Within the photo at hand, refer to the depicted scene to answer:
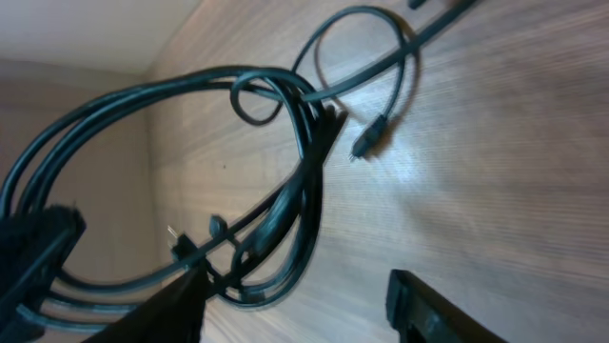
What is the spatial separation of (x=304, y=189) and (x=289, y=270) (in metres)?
0.05

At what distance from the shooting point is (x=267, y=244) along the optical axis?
170 millimetres

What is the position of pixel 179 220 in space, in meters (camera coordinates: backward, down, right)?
(-0.726, 0.117, -0.288)

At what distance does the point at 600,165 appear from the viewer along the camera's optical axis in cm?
16.7

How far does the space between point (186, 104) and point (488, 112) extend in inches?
22.56

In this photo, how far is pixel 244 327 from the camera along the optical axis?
1.681ft

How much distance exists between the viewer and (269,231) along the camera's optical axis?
0.17 m

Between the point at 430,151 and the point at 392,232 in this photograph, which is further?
the point at 392,232

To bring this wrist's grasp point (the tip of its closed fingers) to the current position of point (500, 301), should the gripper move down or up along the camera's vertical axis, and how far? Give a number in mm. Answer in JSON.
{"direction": "down", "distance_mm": 55}

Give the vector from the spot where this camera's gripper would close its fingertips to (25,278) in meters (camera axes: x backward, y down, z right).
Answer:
(-0.051, 0.017, -0.132)

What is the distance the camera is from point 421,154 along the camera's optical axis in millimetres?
247

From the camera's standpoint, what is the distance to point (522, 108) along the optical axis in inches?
7.55

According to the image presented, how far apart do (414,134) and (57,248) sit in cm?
24.5

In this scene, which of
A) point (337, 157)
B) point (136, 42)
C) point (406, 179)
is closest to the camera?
point (406, 179)

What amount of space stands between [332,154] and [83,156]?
768 millimetres

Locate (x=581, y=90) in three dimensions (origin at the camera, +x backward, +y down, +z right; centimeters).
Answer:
(-17.0, -4.5, 15.6)

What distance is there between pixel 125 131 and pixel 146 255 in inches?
14.11

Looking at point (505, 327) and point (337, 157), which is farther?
point (337, 157)

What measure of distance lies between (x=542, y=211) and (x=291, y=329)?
326mm

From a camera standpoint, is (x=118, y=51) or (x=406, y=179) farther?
(x=118, y=51)

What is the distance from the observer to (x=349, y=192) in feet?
1.01

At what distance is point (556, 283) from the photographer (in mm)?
185

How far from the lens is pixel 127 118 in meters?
0.87

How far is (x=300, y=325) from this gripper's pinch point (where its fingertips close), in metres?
0.34

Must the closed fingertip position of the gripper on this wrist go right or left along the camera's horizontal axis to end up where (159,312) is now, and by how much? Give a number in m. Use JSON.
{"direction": "left", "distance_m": 0.030}

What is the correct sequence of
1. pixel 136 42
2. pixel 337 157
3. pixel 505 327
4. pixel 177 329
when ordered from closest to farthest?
1. pixel 177 329
2. pixel 505 327
3. pixel 337 157
4. pixel 136 42

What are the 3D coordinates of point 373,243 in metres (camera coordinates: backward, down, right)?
(-0.290, 0.068, 0.068)
